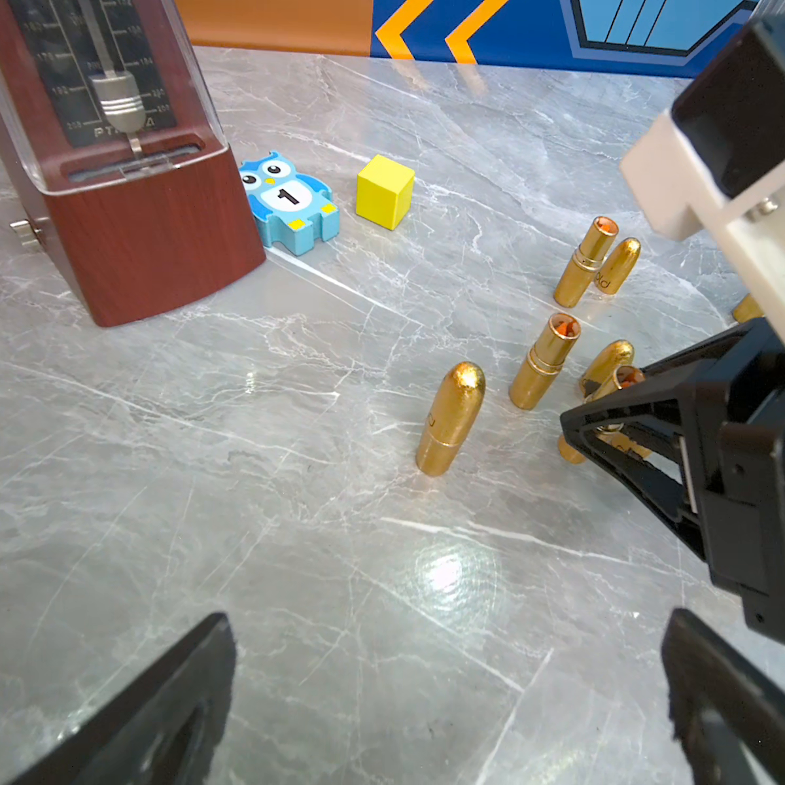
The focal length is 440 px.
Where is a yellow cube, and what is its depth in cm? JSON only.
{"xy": [384, 181], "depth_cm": 28.9}
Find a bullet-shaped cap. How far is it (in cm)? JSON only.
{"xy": [625, 257], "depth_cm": 30.6}
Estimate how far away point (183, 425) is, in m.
0.205
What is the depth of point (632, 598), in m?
0.209
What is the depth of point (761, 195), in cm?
11.0
